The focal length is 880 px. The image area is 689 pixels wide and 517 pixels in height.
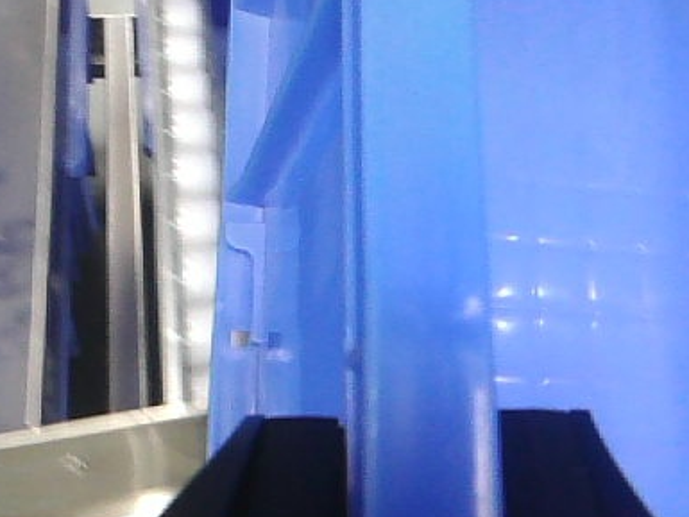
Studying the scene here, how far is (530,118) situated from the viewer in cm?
30.5

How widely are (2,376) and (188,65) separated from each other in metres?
0.208

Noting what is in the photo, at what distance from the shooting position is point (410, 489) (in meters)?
0.091

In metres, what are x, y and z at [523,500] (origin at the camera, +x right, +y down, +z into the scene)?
(0.018, 0.025, 0.090)

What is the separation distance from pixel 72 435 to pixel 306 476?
11.02 inches

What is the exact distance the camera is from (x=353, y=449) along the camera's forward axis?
0.098m

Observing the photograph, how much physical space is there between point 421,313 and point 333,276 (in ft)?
0.374

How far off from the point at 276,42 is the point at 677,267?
155mm

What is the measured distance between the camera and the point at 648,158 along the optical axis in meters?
0.308

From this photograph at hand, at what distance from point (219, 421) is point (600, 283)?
5.17 inches

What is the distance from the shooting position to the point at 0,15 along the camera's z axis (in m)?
0.523

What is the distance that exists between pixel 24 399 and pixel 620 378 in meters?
0.234

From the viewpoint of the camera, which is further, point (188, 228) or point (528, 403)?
point (188, 228)

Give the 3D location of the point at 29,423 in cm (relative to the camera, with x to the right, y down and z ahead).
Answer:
(-12.5, 6.5, 36.7)

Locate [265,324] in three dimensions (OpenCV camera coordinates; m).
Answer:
(-0.023, 0.019, 0.260)

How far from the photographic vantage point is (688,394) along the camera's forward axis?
284 millimetres

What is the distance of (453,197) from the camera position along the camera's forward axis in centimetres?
11.0

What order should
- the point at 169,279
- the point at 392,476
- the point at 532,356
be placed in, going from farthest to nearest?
the point at 169,279, the point at 532,356, the point at 392,476

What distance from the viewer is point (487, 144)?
301mm

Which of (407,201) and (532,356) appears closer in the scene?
(407,201)

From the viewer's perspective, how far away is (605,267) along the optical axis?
29.1 centimetres

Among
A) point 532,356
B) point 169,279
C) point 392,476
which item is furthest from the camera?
point 169,279
